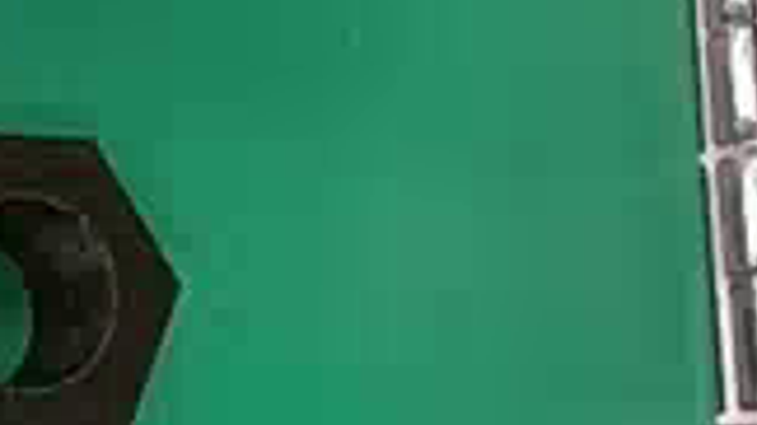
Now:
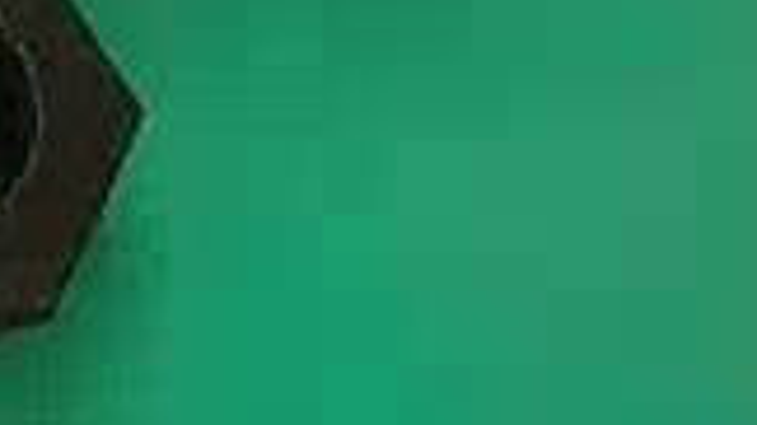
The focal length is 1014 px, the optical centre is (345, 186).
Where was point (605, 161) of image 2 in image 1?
[485, 283]
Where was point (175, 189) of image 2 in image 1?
[175, 322]
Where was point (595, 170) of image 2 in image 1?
[478, 291]
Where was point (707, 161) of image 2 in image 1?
[562, 279]
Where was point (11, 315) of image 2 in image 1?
out of view
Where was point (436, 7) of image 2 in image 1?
[363, 166]
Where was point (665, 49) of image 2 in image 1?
[532, 190]
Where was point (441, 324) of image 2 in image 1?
[364, 420]
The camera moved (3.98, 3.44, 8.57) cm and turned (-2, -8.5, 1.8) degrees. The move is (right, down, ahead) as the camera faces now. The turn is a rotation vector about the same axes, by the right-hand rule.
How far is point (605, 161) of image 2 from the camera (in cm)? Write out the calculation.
In image 1: (485, 283)
Lens distortion: small
With the camera's turn undone = (485, 283) rotated by (2, 8.5, -1.8) degrees = (645, 243)
Parallax in y = 243 - 161 = 82 px
Pixels from centre = 243 - 186 = 57 px
Depth = (focal length * move down - pixels from centre * move ahead) / parallax = (1014 * 3.44 - 57 * 8.57) / 82 = (3488.16 - 488.49) / 82 = 2999.67 / 82 = 36.6 cm
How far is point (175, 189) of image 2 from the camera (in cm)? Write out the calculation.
In image 1: (175, 322)
Lens distortion: small
With the camera's turn undone = (175, 322) rotated by (2, 8.5, -1.8) degrees = (331, 287)
Parallax in x = 331 - 175 = 156 px
Pixels from centre = 331 - 345 = -14 px
Depth = (focal length * move right - pixels from centre * move ahead) / parallax = (1014 * 3.98 - (-14) * 8.57) / 156 = (4035.72 - (-119.98)) / 156 = 4155.7 / 156 = 26.6 cm
